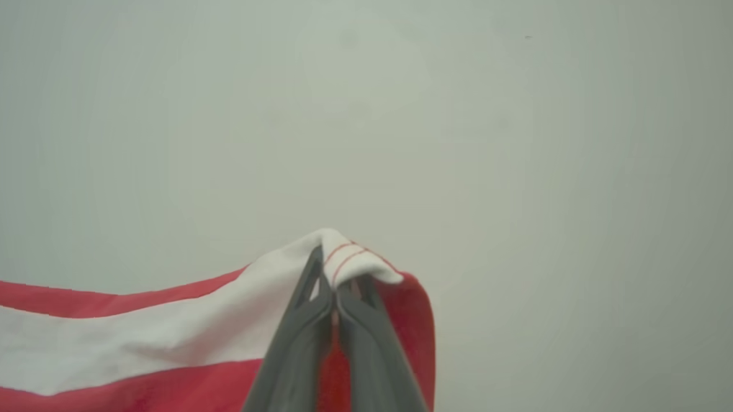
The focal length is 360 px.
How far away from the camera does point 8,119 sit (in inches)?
20.80

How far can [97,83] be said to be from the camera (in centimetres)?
52.4

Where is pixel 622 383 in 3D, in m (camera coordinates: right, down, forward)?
(0.375, 0.259, 0.491)

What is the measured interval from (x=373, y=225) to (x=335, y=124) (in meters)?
0.148

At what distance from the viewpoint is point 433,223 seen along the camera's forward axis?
0.481 m

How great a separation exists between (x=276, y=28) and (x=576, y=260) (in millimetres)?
540

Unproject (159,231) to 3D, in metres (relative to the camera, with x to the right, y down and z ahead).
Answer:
(-0.295, 0.036, 0.486)

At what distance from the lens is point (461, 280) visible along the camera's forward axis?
0.508 meters

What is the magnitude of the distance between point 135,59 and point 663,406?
92.5 cm

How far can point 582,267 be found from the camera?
50.7 cm

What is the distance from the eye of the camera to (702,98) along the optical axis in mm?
432

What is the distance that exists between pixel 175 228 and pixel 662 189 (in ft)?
2.152

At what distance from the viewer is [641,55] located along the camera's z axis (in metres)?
0.455

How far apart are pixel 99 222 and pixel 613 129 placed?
2.399 feet

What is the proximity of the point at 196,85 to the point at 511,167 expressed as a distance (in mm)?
463

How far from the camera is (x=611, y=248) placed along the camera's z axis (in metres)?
0.500

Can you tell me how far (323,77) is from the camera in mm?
503

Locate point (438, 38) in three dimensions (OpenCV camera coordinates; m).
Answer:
(0.098, -0.226, 0.504)
